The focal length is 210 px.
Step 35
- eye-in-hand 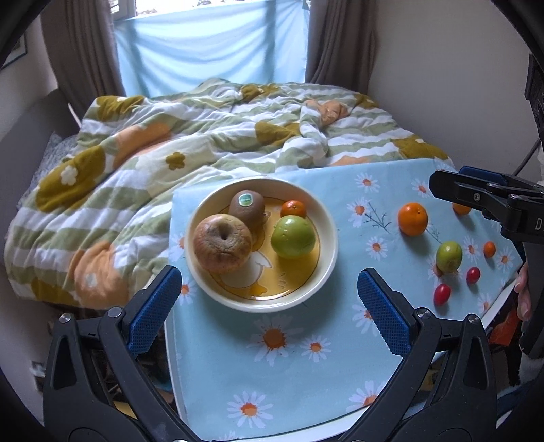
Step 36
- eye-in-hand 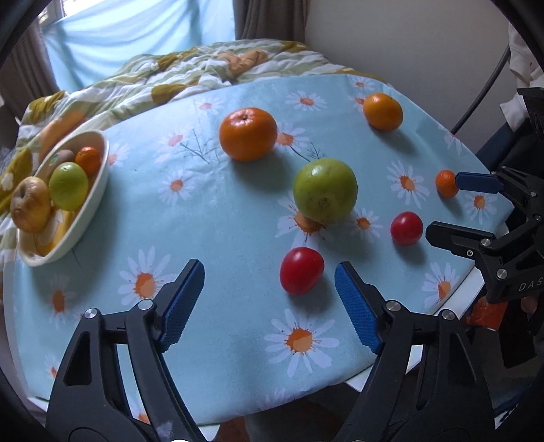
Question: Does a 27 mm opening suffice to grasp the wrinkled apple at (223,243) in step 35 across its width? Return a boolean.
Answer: False

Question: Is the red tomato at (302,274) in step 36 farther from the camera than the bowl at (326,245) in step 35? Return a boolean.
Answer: False

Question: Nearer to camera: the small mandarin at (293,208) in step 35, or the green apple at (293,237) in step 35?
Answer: The green apple

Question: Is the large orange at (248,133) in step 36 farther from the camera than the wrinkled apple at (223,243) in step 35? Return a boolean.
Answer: False

